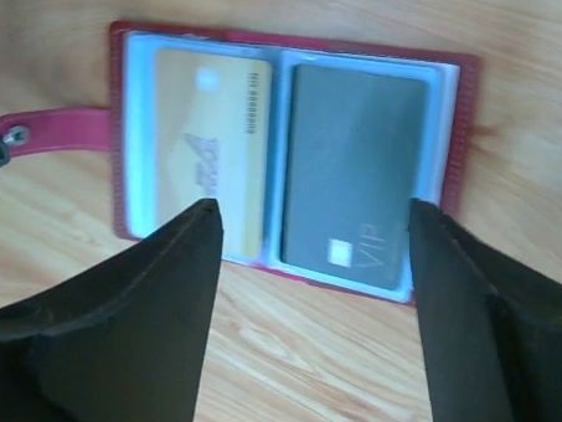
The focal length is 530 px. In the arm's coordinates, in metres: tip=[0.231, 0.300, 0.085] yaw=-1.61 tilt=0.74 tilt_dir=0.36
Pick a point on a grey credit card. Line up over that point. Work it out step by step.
Grey credit card: pixel (356, 109)
Where the gripper would land: (355, 163)
Offset right in the image ≈ 0.000 m
Offset up in the image ≈ 0.021 m
Image right, in the arm's axes = (cos(yaw), sin(yaw)) = (cos(-1.61), sin(-1.61)) = (-0.039, -0.999)
Image up, in the arm's axes = (-sin(yaw), cos(yaw)) = (0.999, -0.039)
Move = offset right × image right + offset up × image up = 0.000 × (-0.039, -0.999) + 0.021 × (0.999, -0.039) = (0.021, -0.001) m
Goal = tip + move = (0.231, 0.300) + (0.021, -0.001) = (0.252, 0.299) m
Distance to move = √(0.021² + (-0.001)²) = 0.021 m
Lined up before moving (within 0.02 m)? 0.021 ≥ 0.02, so no
